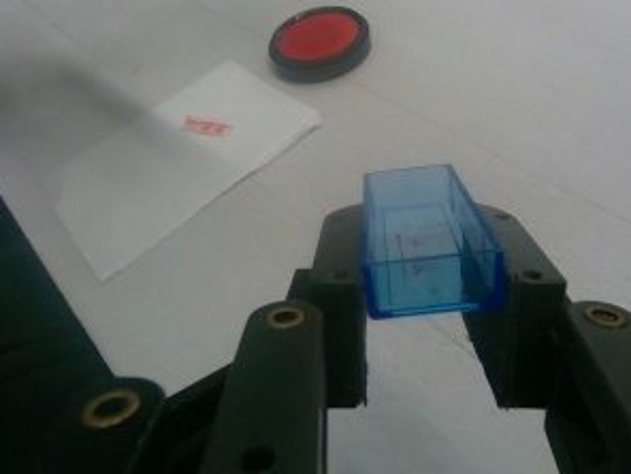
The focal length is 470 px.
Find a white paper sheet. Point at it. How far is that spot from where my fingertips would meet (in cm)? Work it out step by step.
Where the fingertips would meet: at (410, 244), depth ≈ 11.2 cm
White paper sheet: at (131, 188), depth ≈ 27.0 cm
Ahead = object depth − fingertip depth = 27.0 − 11.2 = 15.8 cm
Right of the fingertips ≈ -15.1 cm
Down from the fingertips ≈ -2.3 cm
Distance = √(ahead² + right² + down²) = √(15.8² + (-15.1)² + (-2.3)²) = 22.0 cm
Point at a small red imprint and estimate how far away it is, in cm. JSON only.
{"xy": [203, 127], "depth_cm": 29.2}
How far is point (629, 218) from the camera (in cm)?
20.5
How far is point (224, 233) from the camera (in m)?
0.238
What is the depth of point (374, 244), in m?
0.091
